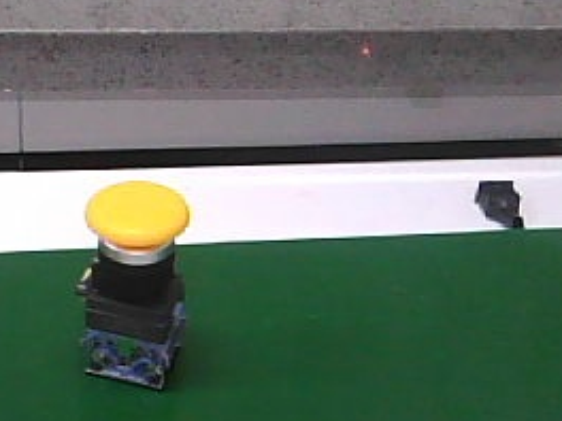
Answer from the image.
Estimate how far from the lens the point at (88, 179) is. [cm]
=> 64.4 cm.
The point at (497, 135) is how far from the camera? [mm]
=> 712 mm.
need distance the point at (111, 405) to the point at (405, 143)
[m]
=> 0.362 m.
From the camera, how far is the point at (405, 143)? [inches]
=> 27.6 in.
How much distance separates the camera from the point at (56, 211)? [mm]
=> 611 mm.
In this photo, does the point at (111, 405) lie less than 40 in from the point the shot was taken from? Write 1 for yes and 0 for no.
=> 1
